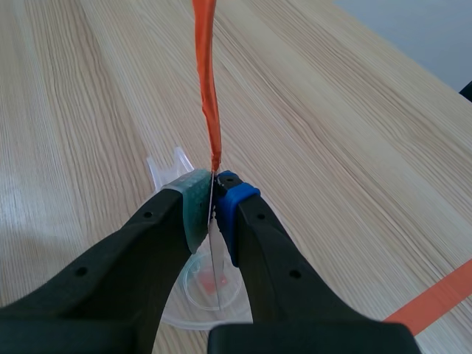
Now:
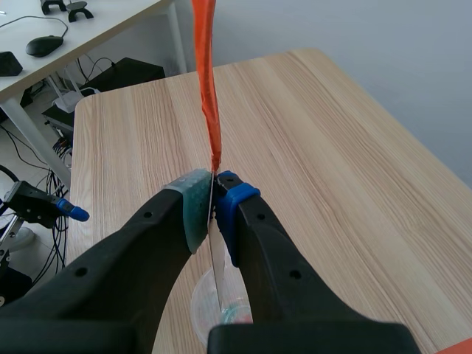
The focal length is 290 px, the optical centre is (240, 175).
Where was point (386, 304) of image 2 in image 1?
[388, 225]
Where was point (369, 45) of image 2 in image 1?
out of view
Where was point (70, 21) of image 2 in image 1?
out of view
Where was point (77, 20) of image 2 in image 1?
out of view
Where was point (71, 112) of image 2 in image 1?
out of view
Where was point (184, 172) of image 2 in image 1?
[110, 96]
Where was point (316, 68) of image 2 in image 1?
out of view
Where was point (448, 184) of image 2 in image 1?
[433, 90]
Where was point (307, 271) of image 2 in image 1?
on the gripper
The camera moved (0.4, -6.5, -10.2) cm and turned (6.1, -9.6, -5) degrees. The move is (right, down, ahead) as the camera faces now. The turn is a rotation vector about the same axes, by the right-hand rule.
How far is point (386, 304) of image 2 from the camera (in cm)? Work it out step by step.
In image 1: (388, 225)
Lens distortion: small
Corrected for the turn = (388, 225) rotated by (-6.1, 9.6, 5) degrees = (454, 282)
Shift in x = 454 - 386 = 68 px
Pixels from centre = 454 - 240 = 214 px
Depth = (focal length · move right - pixels from centre · move ahead) / shift = (290 · 0.4 - 214 · (-10.2)) / 68 = (116 - (-2182.8)) / 68 = 2298.8 / 68 = 33.8 cm
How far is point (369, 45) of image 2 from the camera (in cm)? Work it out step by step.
In image 1: out of view, so can't triangulate
Depth by eye ≈ 81.2 cm
